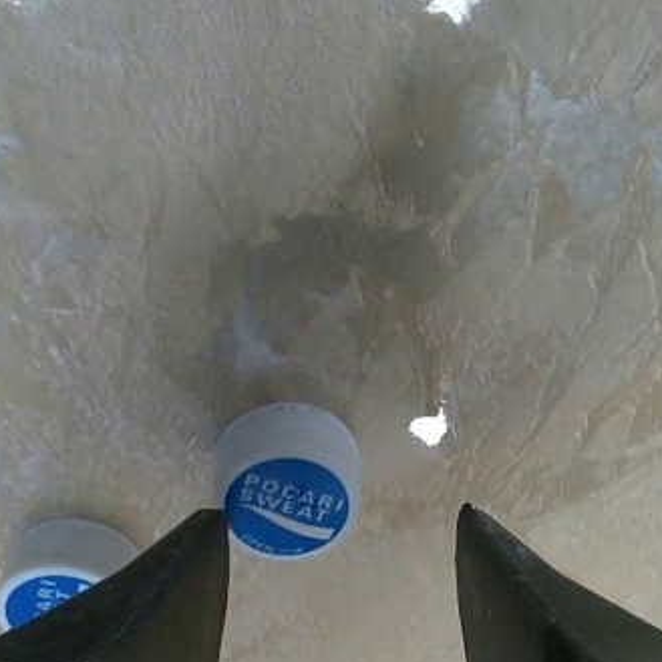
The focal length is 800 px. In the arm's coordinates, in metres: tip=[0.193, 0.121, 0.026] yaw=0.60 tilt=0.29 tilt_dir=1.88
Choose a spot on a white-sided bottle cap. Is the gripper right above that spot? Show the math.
White-sided bottle cap: pixel (286, 457)
Where the gripper would land: (336, 508)
Gap right in the image: about -0.009 m
Gap up in the image: about 0.012 m
Image right, in the arm's axes = (cos(yaw), sin(yaw)) = (cos(0.60), sin(0.60)) = (0.825, 0.565)
Image up, in the arm's axes = (-sin(yaw), cos(yaw)) = (-0.565, 0.825)
Move = gap right * image right + gap up * image up = -0.009 * (0.825, 0.565) + 0.012 * (-0.565, 0.825) = (-0.014, 0.005) m
Target = tip + move = (0.193, 0.121) + (-0.014, 0.005) = (0.179, 0.126) m
Length of the move = sqrt((-0.014)^2 + 0.005^2) = 0.015 m
Lined up (within 0.02 m)? 0.015 < 0.02, so yes
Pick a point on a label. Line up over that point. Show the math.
Label: pixel (286, 506)
Where the gripper would land: (336, 508)
Gap right in the image: about -0.010 m
Gap up in the image: about 0.002 m
Image right, in the arm's axes = (cos(yaw), sin(yaw)) = (cos(0.60), sin(0.60)) = (0.825, 0.565)
Image up, in the arm's axes = (-sin(yaw), cos(yaw)) = (-0.565, 0.825)
Move = gap right * image right + gap up * image up = -0.010 * (0.825, 0.565) + 0.002 * (-0.565, 0.825) = (-0.009, -0.004) m
Target = tip + move = (0.193, 0.121) + (-0.009, -0.004) = (0.184, 0.117) m
Length of the move = sqrt((-0.009)^2 + (-0.004)^2) = 0.010 m
Lined up already (within 0.02 m)? 0.010 < 0.02, so yes
